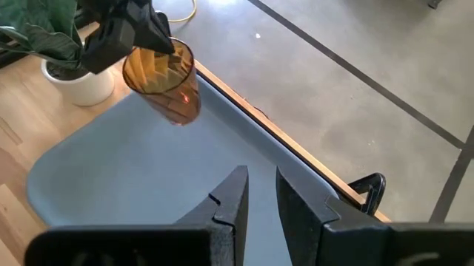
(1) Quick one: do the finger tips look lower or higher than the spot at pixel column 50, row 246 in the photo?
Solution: In the photo, the finger tips appear higher than the spot at pixel column 50, row 246.
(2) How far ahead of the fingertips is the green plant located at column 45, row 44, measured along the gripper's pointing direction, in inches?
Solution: 10 inches in the pointing direction.
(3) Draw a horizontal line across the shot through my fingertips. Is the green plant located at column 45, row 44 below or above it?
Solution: The green plant located at column 45, row 44 appears above the fingertips in the shot.
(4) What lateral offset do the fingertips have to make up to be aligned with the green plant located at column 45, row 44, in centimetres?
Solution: Looks like 28 centimetres to the left.
